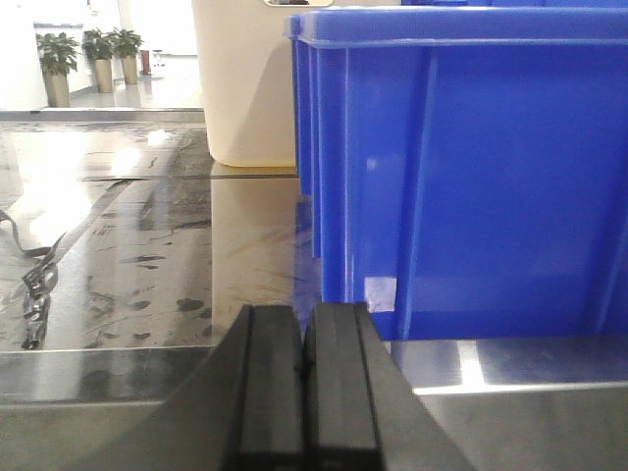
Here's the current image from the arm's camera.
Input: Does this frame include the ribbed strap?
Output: No.
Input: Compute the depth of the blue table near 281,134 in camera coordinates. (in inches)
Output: Not in view.
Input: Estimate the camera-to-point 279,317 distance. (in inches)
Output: Around 4.0 in.
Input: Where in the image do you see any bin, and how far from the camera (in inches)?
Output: 471,177, 8.6 in
